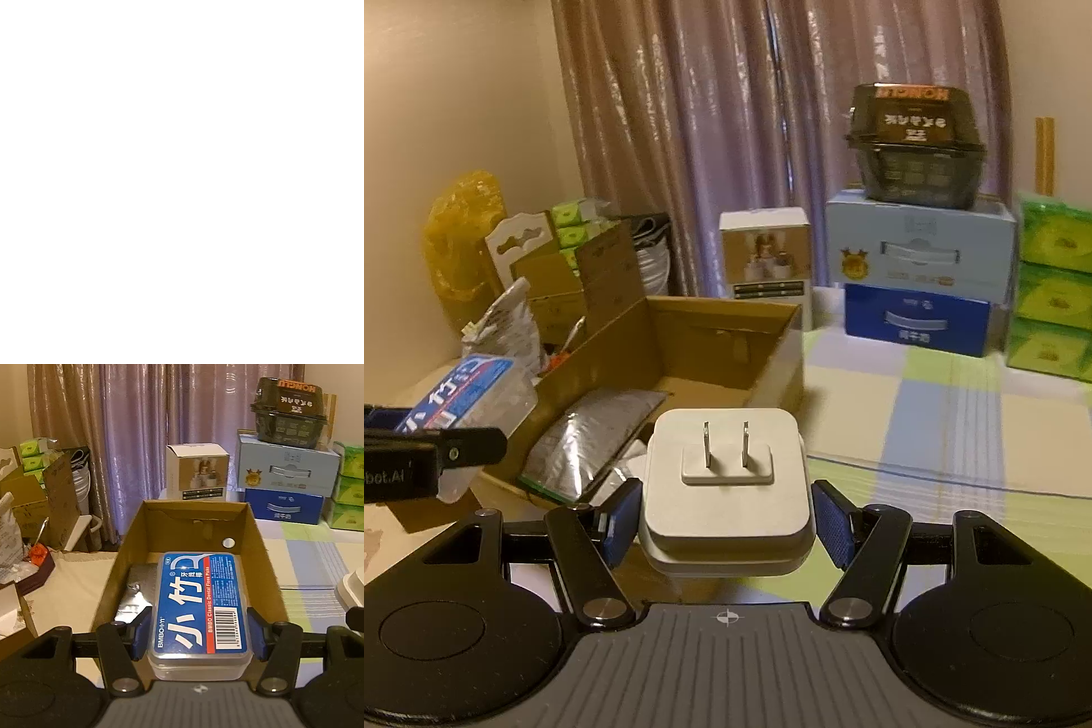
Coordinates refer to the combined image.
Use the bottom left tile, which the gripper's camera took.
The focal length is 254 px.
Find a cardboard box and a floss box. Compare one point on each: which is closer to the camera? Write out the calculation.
Cardboard box: pixel (270, 571), depth ~ 33.5 cm
Floss box: pixel (199, 605), depth ~ 13.6 cm
Comparison: 13.6 < 33.5
Answer: floss box
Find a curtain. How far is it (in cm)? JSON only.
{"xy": [134, 402], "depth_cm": 137.0}
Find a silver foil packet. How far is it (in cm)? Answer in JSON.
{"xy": [138, 588], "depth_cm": 34.7}
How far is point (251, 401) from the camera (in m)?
1.346
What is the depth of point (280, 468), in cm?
61.2
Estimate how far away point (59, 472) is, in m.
1.065
